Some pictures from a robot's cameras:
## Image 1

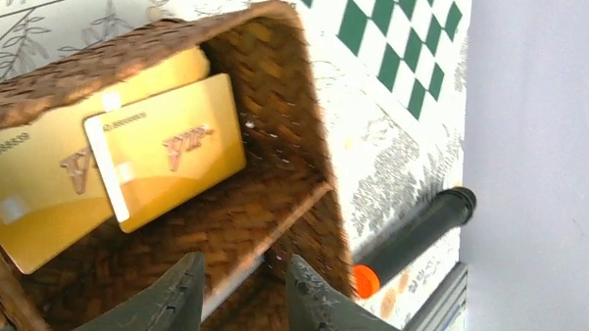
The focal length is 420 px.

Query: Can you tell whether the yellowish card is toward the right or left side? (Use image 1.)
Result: Left
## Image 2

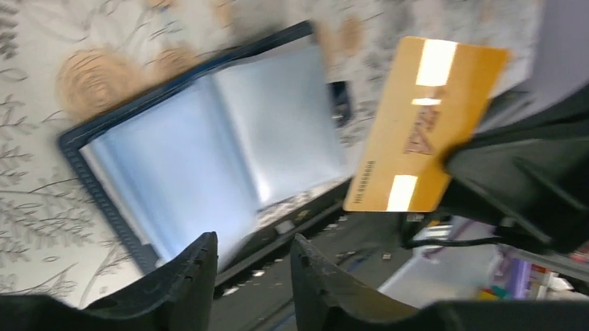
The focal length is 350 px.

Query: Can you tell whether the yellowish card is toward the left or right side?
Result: Right
